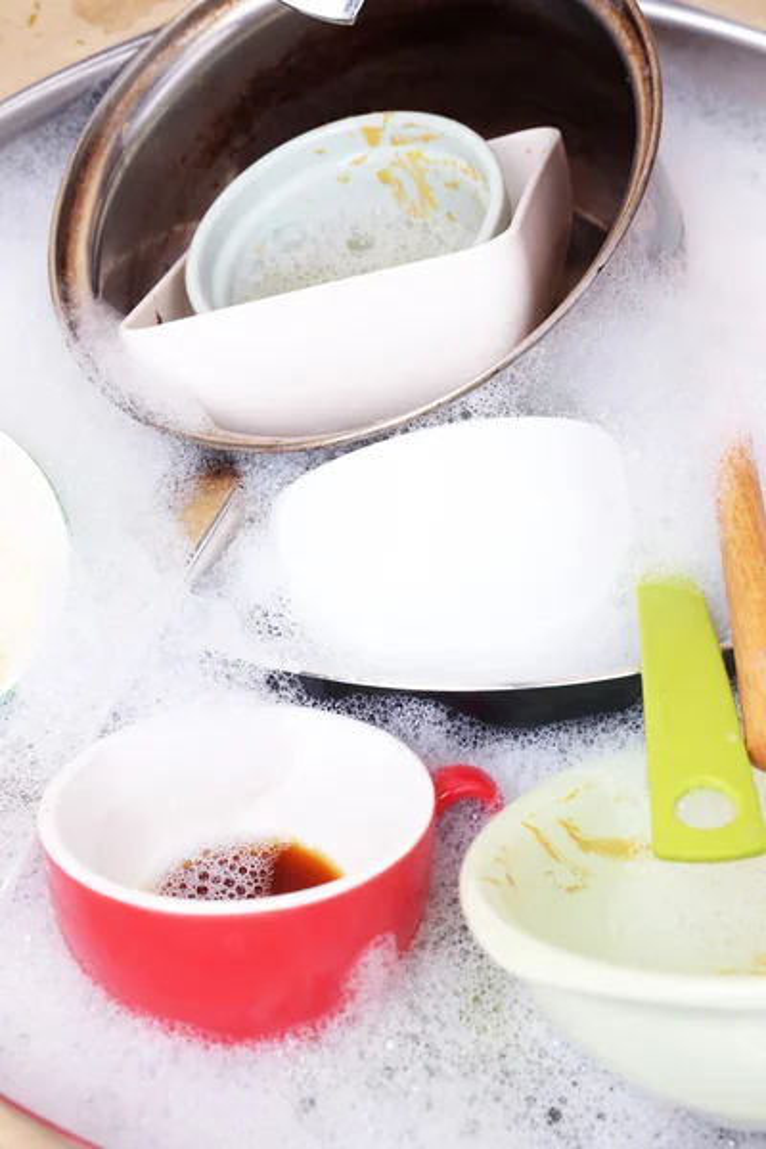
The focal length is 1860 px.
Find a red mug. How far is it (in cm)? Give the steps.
Position in the image: (242, 805)
Edge pixels: (54, 901), (498, 805)
Apparent size = √((498 − 54)² + (901 − 805)²) = 454 px
Actual size ≈ 13.1 cm
Depth = focal length × actual size ÷ apparent size = 1860 × 13.1 ÷ 454 = 53.7 cm
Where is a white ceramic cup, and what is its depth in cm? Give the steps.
Position in the image: (347, 207)
Edge pixels: (186, 265), (496, 161)
Apparent size = √((496 − 186)² + (265 − 161)²) = 327 px
Actual size ≈ 11.5 cm
Depth = focal length × actual size ÷ apparent size = 1860 × 11.5 ÷ 327 = 65.4 cm
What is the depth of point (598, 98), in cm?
64.3
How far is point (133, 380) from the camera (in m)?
0.613
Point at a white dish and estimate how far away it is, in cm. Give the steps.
Position in the image: (366, 324)
Edge pixels: (167, 397), (565, 247)
Apparent size = √((565 − 167)² + (397 − 247)²) = 425 px
Actual size ≈ 13.8 cm
Depth = focal length × actual size ÷ apparent size = 1860 × 13.8 ÷ 425 = 60.4 cm
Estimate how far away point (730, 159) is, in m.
0.652
